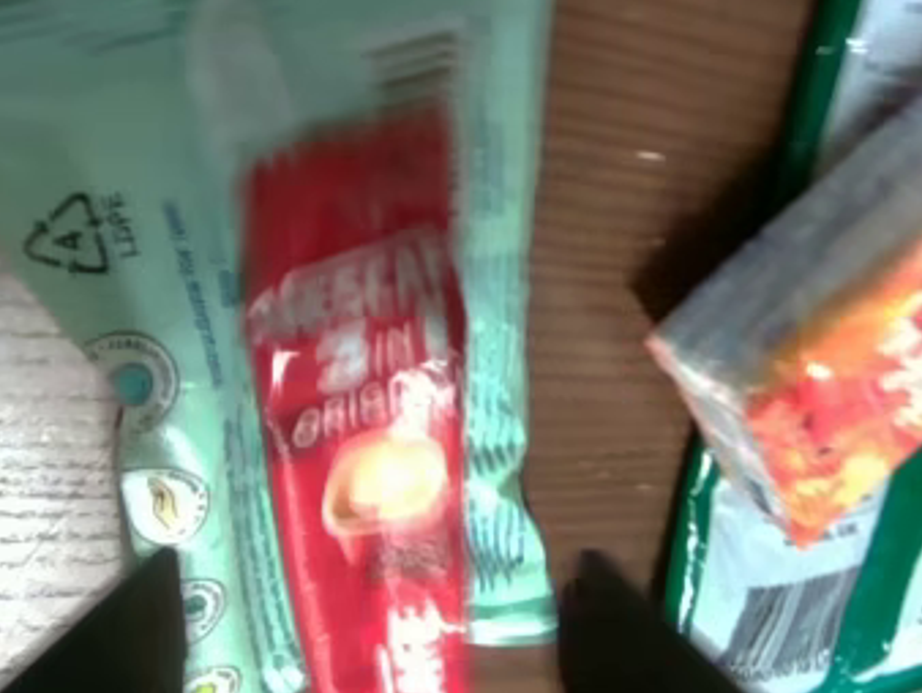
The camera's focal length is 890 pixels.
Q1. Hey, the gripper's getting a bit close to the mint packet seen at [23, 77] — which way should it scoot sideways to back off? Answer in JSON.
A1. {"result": "right"}

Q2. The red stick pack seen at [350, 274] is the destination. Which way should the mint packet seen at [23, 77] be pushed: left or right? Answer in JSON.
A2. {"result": "right"}

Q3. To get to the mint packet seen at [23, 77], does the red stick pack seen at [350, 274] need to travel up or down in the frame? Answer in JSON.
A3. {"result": "up"}

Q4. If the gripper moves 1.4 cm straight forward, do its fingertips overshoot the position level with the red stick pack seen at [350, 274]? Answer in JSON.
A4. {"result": false}

